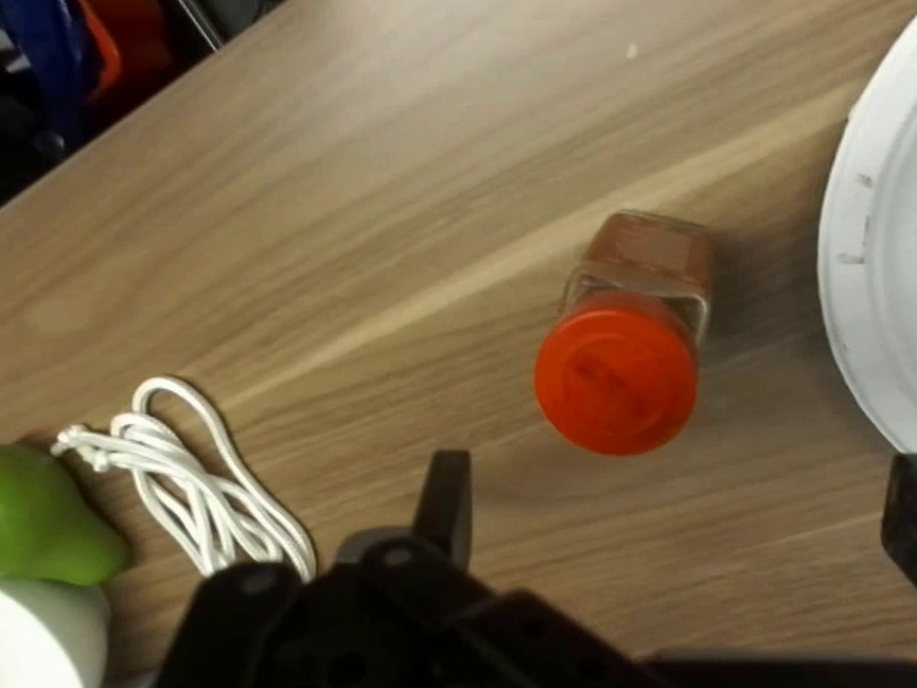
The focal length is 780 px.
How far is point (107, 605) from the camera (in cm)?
45.2
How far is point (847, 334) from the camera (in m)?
0.27
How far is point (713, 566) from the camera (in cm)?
35.0
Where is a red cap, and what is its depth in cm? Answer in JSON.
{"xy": [618, 353], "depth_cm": 20.0}
